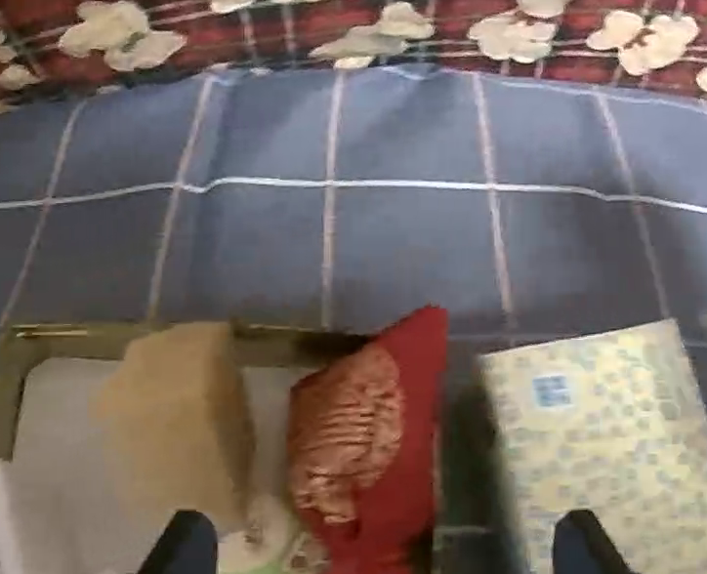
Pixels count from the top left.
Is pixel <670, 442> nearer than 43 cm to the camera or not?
yep
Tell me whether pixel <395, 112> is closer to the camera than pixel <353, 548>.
nope
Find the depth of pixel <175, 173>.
Depth: 33.3 cm.
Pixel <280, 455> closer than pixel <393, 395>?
nope
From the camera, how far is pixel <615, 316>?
The depth is 28.8 cm.
